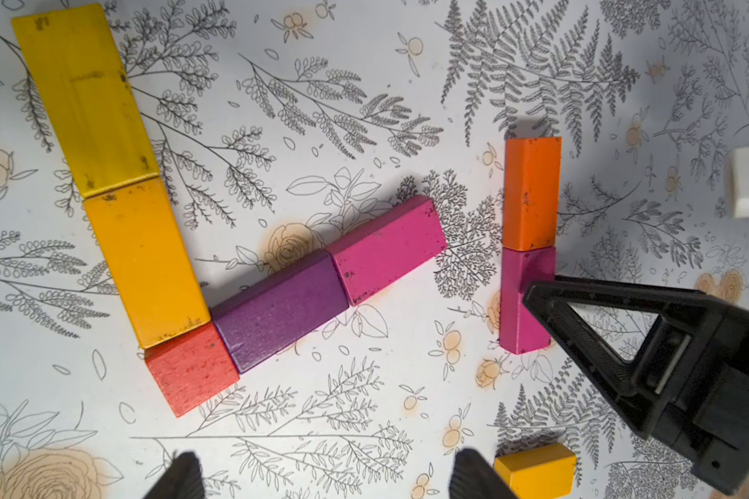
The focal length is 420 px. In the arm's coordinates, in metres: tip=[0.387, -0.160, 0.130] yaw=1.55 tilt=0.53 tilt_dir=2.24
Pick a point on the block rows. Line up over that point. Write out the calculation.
Block rows: at (274, 315)
Spot straight below the gripper: (231, 328)
Error right in the image ≈ 0.020 m
Error up in the image ≈ 0.002 m
Image right, in the arm's axes = (cos(yaw), sin(yaw)) = (cos(1.55), sin(1.55)) = (0.021, 1.000)
Image up, in the arm's axes = (-sin(yaw), cos(yaw)) = (-1.000, 0.021)
Move = error right × image right + error up × image up = 0.020 × (0.021, 1.000) + 0.002 × (-1.000, 0.021) = (-0.002, 0.020) m
Target = tip + move = (0.387, -0.160) + (-0.002, 0.020) = (0.385, -0.140) m
Distance to move = √((-0.002)² + 0.020²) = 0.02010 m
Lined up before moving (within 0.02 m)? 0.02010 ≥ 0.02, so no
